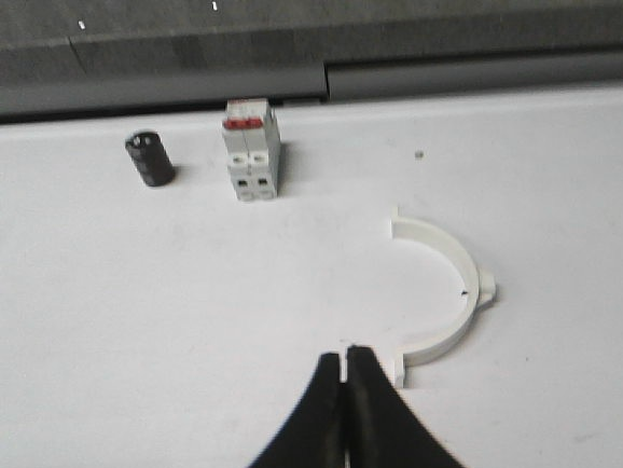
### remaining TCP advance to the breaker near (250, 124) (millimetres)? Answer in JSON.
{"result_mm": 338}

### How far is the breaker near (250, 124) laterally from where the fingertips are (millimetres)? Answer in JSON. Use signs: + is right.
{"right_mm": -79}

